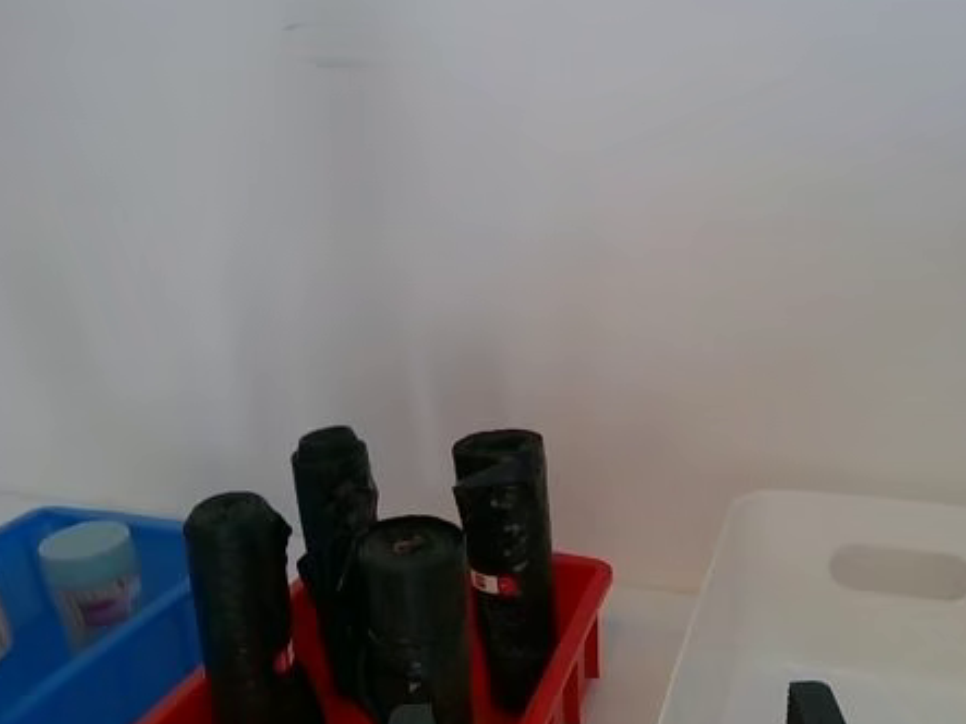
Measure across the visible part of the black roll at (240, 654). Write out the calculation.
Physical span: about 3.8 cm
Endpoints: (202, 661), (291, 646)
Span in pixels = sqrt((291 - 202)^2 + (661 - 646)^2) = 90 px
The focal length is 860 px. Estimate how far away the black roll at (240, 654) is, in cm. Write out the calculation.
Depth = focal length * physical span / span in pixels = 860 * 3.8 / 90 = 36.3 cm
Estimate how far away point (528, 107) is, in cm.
52.0
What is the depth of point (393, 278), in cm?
58.8
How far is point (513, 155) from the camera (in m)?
0.53
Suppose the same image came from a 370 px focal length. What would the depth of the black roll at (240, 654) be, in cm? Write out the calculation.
Depth = focal length * physical span / span in pixels = 370 * 3.8 / 90 = 15.6 cm
